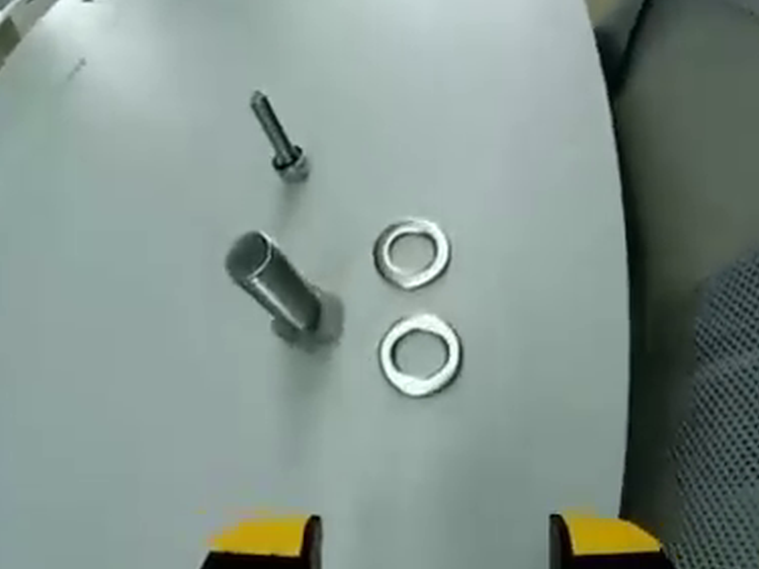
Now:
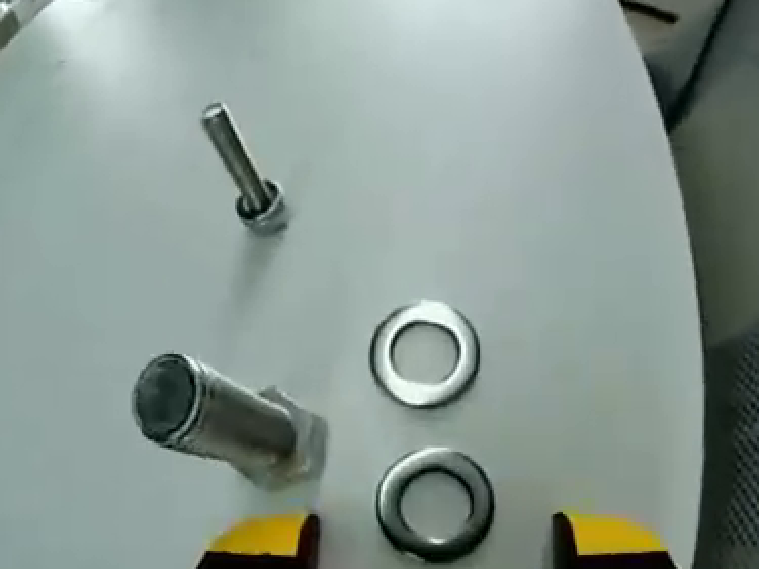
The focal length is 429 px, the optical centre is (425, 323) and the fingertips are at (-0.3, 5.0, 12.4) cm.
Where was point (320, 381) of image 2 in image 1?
[338, 274]
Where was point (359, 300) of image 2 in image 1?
[367, 221]
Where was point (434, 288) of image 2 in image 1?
[419, 210]
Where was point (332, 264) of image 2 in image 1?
[346, 198]
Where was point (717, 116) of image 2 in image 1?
[652, 79]
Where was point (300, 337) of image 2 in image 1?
[324, 248]
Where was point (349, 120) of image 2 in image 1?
[351, 95]
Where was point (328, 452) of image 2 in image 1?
[345, 319]
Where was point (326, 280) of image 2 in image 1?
[342, 209]
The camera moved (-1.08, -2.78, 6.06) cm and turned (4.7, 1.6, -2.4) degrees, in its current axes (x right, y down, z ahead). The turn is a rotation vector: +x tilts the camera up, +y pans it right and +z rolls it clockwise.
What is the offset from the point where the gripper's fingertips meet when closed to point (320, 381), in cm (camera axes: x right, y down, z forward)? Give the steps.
Match in image 1: (338, 274)
Lens distortion: small
Corrected for the turn = (338, 274) rotated by (-4.7, -1.6, 2.4) degrees = (327, 305)
Parallax in y = 305 - 381 = -76 px
Pixels from centre = 305 - 323 = -18 px
Depth = (focal length * move down - pixels from centre * move ahead) / parallax = (429 * (-2.78) - (-18) * 6.06) / (-76) = (-1192.62 - (-109.08)) / (-76) = -1083.54 / (-76) = 14.3 cm
Right of the camera = (x - centre x) * depth / focal length = (320 - 425) * 14.3 / 429 = -3.5 cm
Down from the camera = (y - centre y) * depth / focal length = (381 - 323) * 14.3 / 429 = 1.9 cm
Offset = (right, down, depth) - fingertips = (-3.5, 1.9, 14.3) - (-0.3, 5.0, 12.4) = (-3.2, -3.1, 1.9) cm
Is that point where the fingertips would close? no
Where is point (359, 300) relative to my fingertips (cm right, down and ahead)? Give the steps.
Match in image 1: (367, 221)
Lens distortion: too large to triangulate
Estimated depth: about 15.4 cm
Right of the camera = (x - centre x) * depth / focal length = (359 - 425) * 15.4 / 429 = -2.4 cm
Down from the camera = (y - centre y) * depth / focal length = (300 - 323) * 15.4 / 429 = -0.8 cm
Offset = (right, down, depth) - fingertips = (-2.4, -0.8, 15.4) - (-0.3, 5.0, 12.4) = (-2.1, -5.8, 3.0) cm
Is that point where the fingertips would close? no
